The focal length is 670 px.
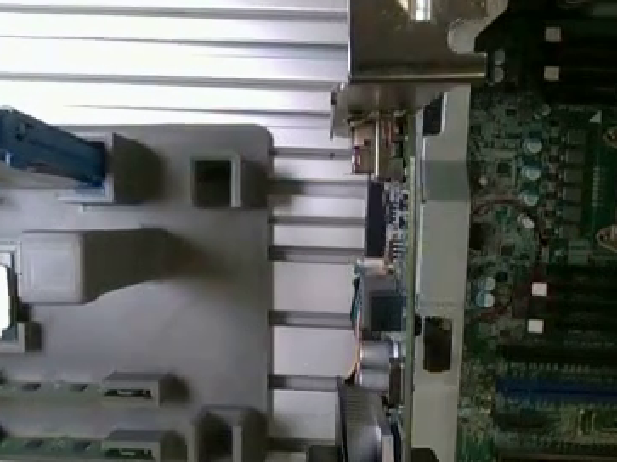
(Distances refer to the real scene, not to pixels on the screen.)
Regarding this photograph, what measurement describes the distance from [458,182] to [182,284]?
21.6 cm

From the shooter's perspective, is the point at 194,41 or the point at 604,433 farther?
the point at 194,41

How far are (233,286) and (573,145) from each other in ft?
0.687

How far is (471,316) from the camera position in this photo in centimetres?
37.9

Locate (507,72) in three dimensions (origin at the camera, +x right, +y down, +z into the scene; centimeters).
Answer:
(11.0, -8.7, 37.5)

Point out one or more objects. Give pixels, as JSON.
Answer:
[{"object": "gpu", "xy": [384, 301]}]

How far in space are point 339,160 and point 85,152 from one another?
14.3 centimetres

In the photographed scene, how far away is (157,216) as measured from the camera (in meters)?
0.403

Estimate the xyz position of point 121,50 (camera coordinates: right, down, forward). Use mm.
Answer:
(-112, -108, 412)

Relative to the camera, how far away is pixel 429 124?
24.7cm

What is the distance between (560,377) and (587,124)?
14.3 cm

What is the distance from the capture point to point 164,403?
1.319ft

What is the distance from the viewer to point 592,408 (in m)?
0.374

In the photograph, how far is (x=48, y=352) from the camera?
0.407 metres

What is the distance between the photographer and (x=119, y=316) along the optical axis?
40.5 cm

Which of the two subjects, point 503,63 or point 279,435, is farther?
point 279,435

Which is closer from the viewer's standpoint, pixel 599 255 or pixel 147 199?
pixel 599 255

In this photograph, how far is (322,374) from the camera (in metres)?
0.404
